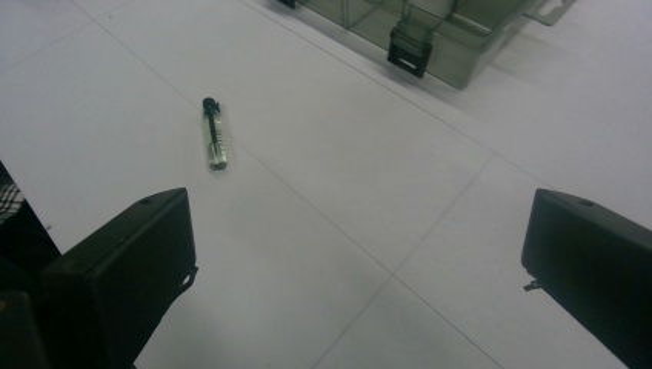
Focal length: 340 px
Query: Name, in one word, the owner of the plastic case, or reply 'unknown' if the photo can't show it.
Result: Unknown
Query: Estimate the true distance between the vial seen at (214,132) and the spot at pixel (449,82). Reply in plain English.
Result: 14.9 cm
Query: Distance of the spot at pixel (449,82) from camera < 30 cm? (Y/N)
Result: Y
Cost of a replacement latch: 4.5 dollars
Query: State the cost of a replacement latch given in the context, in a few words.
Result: 4.5 dollars
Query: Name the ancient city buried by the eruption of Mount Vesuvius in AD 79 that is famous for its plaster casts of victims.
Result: Pompeii
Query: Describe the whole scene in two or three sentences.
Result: Two dark gripper fingers reach in from the left and right over a pale surface marked with thin straight lines. A small clear tube with a black cap lies on the surface. Part of a translucent greenish-grey plastic case with a black latch shows at the top.
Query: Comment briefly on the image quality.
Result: Slightly soft and grainy
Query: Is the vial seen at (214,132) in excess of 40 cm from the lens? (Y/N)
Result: N
